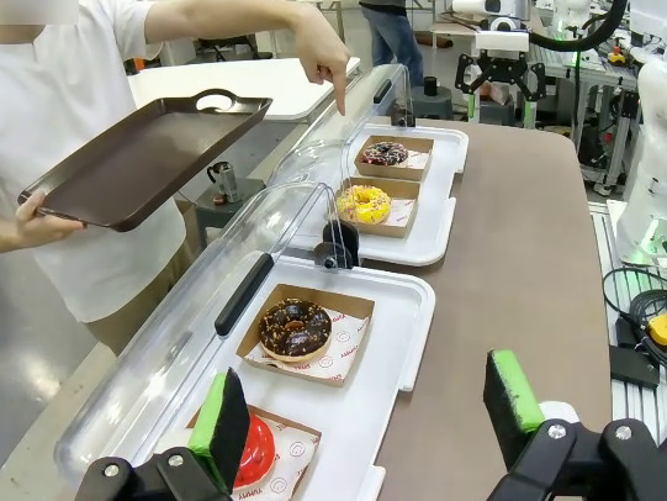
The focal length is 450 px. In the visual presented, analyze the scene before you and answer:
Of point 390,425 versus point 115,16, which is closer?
point 390,425

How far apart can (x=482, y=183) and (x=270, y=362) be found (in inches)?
21.27

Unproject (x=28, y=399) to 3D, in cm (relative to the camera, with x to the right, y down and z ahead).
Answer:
(-126.7, 63.0, 149.3)

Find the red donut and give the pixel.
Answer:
[255, 452]

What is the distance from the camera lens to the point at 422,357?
54.2 cm

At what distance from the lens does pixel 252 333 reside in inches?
21.89

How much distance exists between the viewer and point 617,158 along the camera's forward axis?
6.702 feet

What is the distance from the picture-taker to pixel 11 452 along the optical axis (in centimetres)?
129.5

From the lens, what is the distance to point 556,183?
2.668 feet

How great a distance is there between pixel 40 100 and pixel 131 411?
18.26 inches

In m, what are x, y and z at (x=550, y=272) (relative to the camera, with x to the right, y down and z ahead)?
(0.334, 0.034, 0.634)

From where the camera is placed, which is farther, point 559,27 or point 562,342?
point 559,27

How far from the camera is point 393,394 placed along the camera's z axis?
0.483 meters

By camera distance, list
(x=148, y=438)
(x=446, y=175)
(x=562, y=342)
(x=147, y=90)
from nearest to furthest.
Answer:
(x=148, y=438) → (x=562, y=342) → (x=446, y=175) → (x=147, y=90)

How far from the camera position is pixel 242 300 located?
368 mm

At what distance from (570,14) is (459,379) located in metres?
2.181

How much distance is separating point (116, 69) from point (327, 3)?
2.514 meters

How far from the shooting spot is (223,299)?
0.392 m
